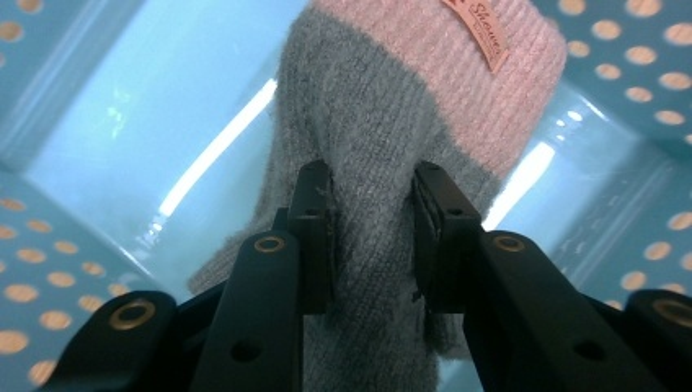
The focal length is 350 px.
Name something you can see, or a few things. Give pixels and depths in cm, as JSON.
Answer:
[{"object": "small label", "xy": [480, 26], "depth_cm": 11.3}, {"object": "glove", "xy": [384, 123], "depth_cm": 10.2}]

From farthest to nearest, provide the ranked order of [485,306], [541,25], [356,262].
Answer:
[541,25] → [356,262] → [485,306]

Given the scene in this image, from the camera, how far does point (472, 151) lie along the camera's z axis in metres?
0.12

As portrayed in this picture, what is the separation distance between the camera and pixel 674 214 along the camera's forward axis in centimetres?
15.0

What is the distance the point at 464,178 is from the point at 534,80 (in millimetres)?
41

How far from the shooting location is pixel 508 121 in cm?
12.1

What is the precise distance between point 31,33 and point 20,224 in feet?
0.27

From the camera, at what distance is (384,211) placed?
0.319ft

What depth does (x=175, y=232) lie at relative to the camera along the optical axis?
165 millimetres

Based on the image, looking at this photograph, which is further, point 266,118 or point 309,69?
point 266,118

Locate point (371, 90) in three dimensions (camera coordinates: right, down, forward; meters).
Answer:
(0.008, -0.031, 0.104)

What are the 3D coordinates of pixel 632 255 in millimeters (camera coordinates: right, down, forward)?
(126, 26, 152)

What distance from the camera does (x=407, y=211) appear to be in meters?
0.10

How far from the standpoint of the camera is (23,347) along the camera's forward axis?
4.37 inches

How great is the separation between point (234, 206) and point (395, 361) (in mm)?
101

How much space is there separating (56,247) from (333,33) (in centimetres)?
14.3

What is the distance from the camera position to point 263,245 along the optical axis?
0.07m

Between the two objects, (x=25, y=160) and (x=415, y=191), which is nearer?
(x=415, y=191)
